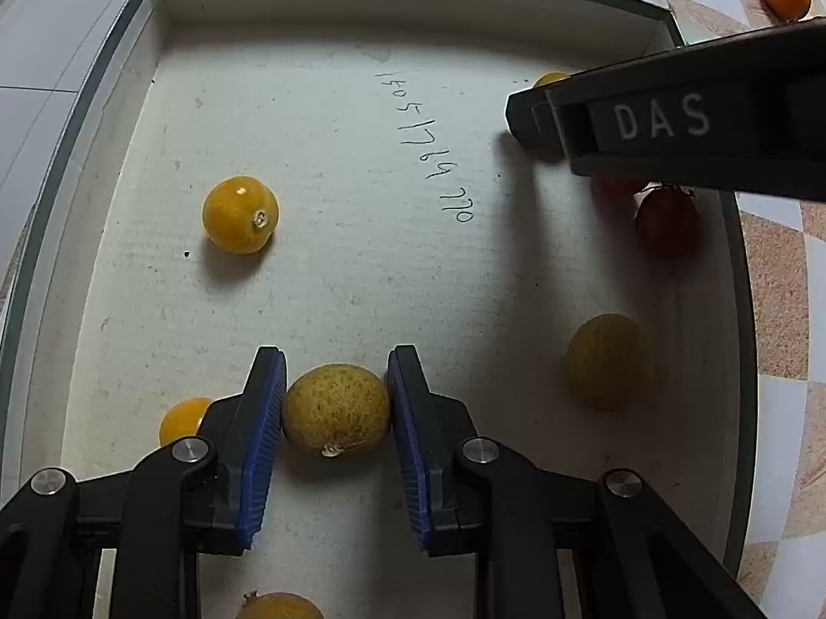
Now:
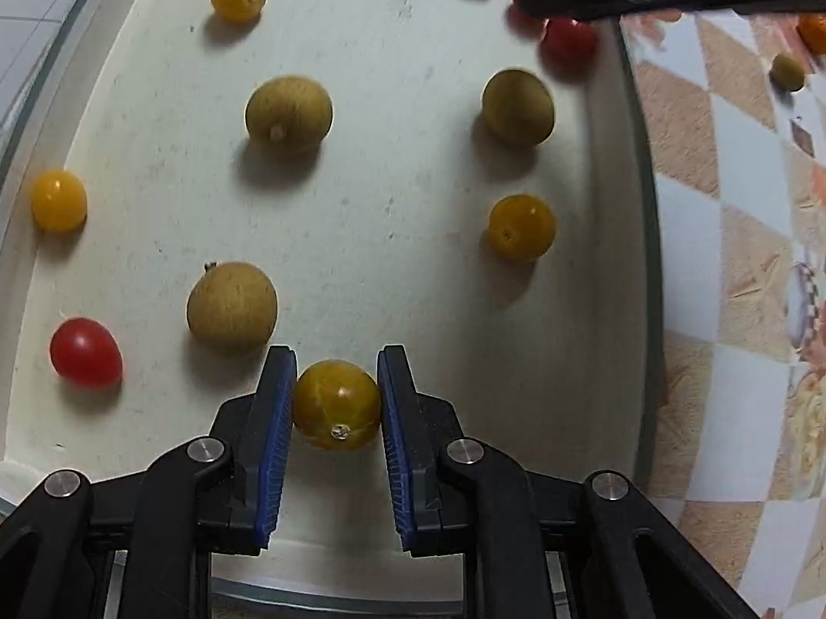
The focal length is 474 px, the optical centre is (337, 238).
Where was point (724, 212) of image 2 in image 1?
[810, 392]
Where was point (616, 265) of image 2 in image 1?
[694, 521]
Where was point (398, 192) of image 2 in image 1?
hidden
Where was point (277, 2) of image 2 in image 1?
[294, 208]
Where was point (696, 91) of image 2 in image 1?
[791, 238]
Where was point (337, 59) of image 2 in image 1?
[381, 303]
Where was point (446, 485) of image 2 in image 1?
on the gripper
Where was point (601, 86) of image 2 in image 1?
[703, 294]
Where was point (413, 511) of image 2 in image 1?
on the gripper
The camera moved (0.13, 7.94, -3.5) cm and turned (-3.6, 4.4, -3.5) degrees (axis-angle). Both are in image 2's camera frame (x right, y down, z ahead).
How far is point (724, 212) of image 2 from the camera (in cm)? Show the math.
In image 1: (810, 392)
Lens distortion: too large to triangulate
Depth ≈ 16.6 cm
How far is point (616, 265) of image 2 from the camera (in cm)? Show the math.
In image 1: (694, 521)
Lens distortion: too large to triangulate
Depth ≈ 14.5 cm
